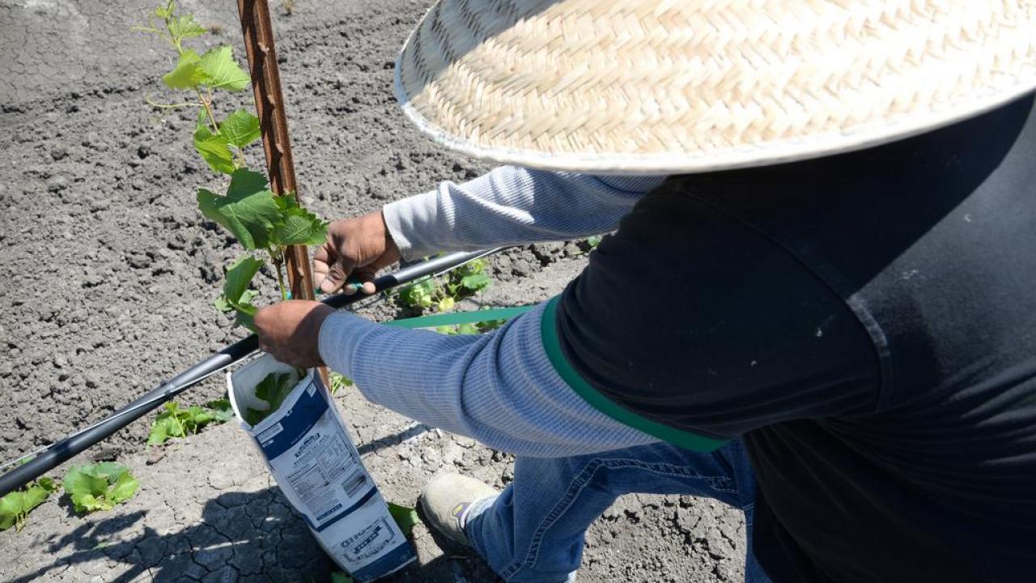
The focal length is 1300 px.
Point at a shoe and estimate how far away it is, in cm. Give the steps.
Position in the image: (453, 503)
Endpoints: (436, 529), (469, 477)
Apparent size = sqrt((469 - 436)^2 + (529 - 477)^2) = 62 px
True size: about 7.6 cm
Distance from the camera = focal length * true size / apparent size = 1300 * 7.6 / 62 = 159.4 cm
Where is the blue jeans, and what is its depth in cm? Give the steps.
Position in the image: (585, 493)
Endpoints: (467, 534), (751, 468)
Apparent size = sqrt((751 - 467)^2 + (534 - 468)^2) = 292 px
True size: about 32.0 cm
Distance from the camera = focal length * true size / apparent size = 1300 * 32.0 / 292 = 142.5 cm
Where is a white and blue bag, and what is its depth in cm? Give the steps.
Position in the image: (322, 471)
Endpoints: (250, 363), (388, 572)
Apparent size = sqrt((388 - 250)^2 + (572 - 363)^2) = 250 px
True size: about 27.2 cm
Distance from the camera = focal length * true size / apparent size = 1300 * 27.2 / 250 = 141.4 cm
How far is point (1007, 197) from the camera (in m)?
0.99
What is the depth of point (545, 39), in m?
1.03
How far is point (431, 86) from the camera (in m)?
1.10
